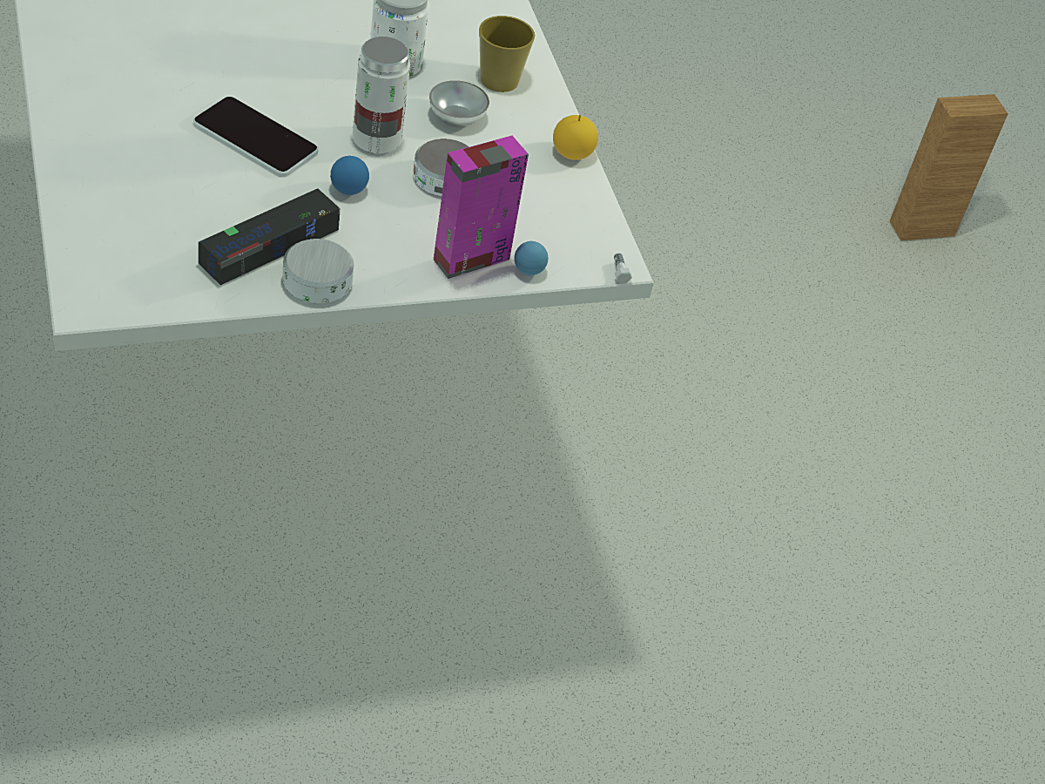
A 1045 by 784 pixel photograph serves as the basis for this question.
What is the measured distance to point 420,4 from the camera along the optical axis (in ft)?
7.488

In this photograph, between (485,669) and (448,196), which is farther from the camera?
(485,669)

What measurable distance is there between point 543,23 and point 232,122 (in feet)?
5.483

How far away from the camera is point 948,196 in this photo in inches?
132.69

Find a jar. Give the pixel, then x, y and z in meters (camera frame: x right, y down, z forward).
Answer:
(380,95), at (-0.181, -0.379, 2.168)

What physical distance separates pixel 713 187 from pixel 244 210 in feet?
5.055

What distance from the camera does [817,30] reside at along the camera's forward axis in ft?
12.839

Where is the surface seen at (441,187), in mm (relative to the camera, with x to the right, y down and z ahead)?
(-105, -264, 2188)

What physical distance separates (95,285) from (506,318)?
121.6 centimetres

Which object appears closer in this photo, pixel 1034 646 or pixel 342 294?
pixel 342 294

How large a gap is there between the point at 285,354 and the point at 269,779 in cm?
84.0

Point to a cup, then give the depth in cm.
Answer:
(503, 51), 231.1 cm

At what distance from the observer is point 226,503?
108.22 inches

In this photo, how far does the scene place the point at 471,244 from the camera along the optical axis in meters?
2.077

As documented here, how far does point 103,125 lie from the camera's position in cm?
220.8

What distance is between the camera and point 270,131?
2.233 m

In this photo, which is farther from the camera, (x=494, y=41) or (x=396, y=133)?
(x=494, y=41)

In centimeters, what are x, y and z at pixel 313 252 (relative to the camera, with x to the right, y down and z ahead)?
(-25.2, -16.9, 204.9)

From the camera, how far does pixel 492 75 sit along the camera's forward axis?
235.1 cm
